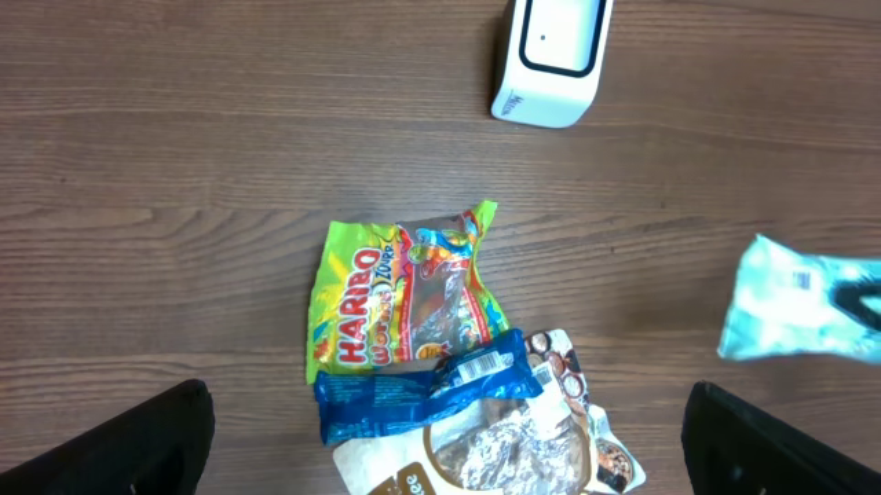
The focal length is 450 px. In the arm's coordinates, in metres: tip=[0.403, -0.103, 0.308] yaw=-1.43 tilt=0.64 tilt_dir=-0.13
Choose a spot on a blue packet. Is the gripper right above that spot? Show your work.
Blue packet: at (372, 404)
Going straight down, the gripper lands at: (370, 342)
Offset right in the image ≈ 0.003 m
Offset up in the image ≈ -0.050 m
Image right, in the arm's axes = (cos(yaw), sin(yaw)) = (cos(-1.43), sin(-1.43)) = (0.140, -0.990)
Image up, in the arm's axes = (-sin(yaw), cos(yaw)) = (0.990, 0.140)
Move = offset right × image right + offset up × image up = 0.003 × (0.140, -0.990) + (-0.050) × (0.990, 0.140) = (-0.049, -0.010) m
New position = tip + move = (0.403, -0.103) + (-0.049, -0.010) = (0.354, -0.113) m
Length of the move = √((-0.049)² + (-0.010)²) = 0.050 m
Lined up (within 0.02 m)? 0.050 ≥ 0.02, so no
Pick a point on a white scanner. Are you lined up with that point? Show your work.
White scanner: at (555, 29)
Going straight down, the gripper lands at: (370, 342)
Offset right in the image ≈ 0.148 m
Offset up in the image ≈ 0.273 m
Image right, in the arm's axes = (cos(yaw), sin(yaw)) = (cos(-1.43), sin(-1.43)) = (0.140, -0.990)
Image up, in the arm's axes = (-sin(yaw), cos(yaw)) = (0.990, 0.140)
Move = offset right × image right + offset up × image up = 0.148 × (0.140, -0.990) + 0.273 × (0.990, 0.140) = (0.291, -0.108) m
New position = tip + move = (0.403, -0.103) + (0.291, -0.108) = (0.694, -0.211) m
Length of the move = √(0.291² + (-0.108)²) = 0.310 m
Lined up (within 0.02 m)? 0.310 ≥ 0.02, so no
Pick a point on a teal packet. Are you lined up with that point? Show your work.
Teal packet: at (805, 304)
Going straight down, the gripper lands at: (370, 342)
Offset right in the image ≈ 0.273 m
Offset up in the image ≈ 0.031 m
Image right, in the arm's axes = (cos(yaw), sin(yaw)) = (cos(-1.43), sin(-1.43)) = (0.140, -0.990)
Image up, in the arm's axes = (-sin(yaw), cos(yaw)) = (0.990, 0.140)
Move = offset right × image right + offset up × image up = 0.273 × (0.140, -0.990) + 0.031 × (0.990, 0.140) = (0.069, -0.266) m
New position = tip + move = (0.403, -0.103) + (0.069, -0.266) = (0.472, -0.369) m
Length of the move = √(0.069² + (-0.266)²) = 0.275 m
Lined up (within 0.02 m)? 0.275 ≥ 0.02, so no
